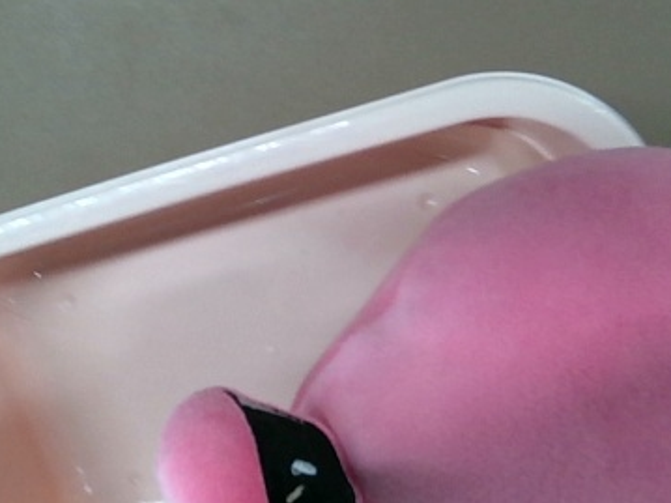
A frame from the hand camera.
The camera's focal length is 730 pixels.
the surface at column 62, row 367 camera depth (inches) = 16
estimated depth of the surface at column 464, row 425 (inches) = 7
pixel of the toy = column 617, row 449
